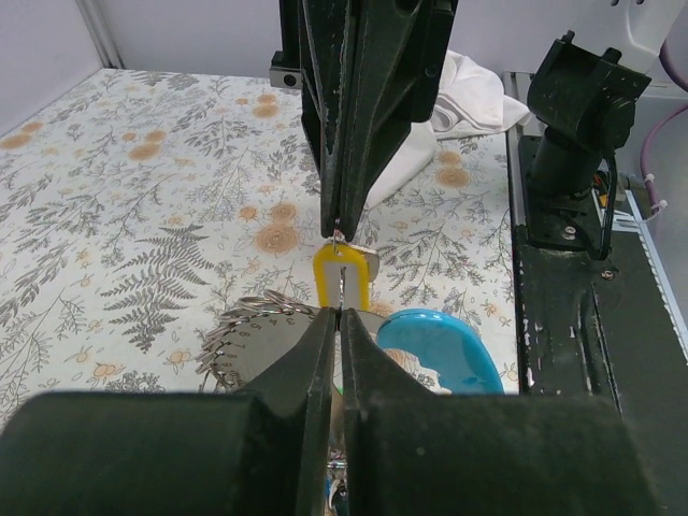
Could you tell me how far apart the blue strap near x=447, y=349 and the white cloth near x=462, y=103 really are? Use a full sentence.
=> From the blue strap near x=447, y=349 to the white cloth near x=462, y=103 it is 46.4 centimetres.
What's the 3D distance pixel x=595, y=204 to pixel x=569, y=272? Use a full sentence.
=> Between pixel x=595, y=204 and pixel x=569, y=272, the distance is 10.8 centimetres.
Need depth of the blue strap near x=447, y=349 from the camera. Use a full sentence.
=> The blue strap near x=447, y=349 is at a depth of 16.7 centimetres.
